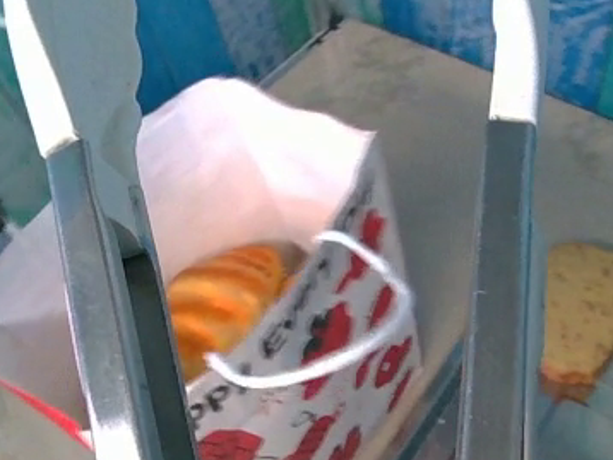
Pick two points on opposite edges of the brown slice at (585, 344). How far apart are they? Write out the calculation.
Actual size ≈ 12.0 cm
Edges: (581, 399), (594, 247)
Apparent size = √((594 - 581)² + (399 - 247)²) = 153 px
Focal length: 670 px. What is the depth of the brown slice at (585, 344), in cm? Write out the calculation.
Depth = focal length · actual size / apparent size = 670 · 12.0 / 153 = 52.5 cm
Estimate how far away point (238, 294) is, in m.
0.415
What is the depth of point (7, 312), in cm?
35.5
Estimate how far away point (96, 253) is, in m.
0.089
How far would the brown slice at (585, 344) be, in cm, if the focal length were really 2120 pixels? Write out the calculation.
Depth = focal length · actual size / apparent size = 2120 · 12.0 / 153 = 166.3 cm
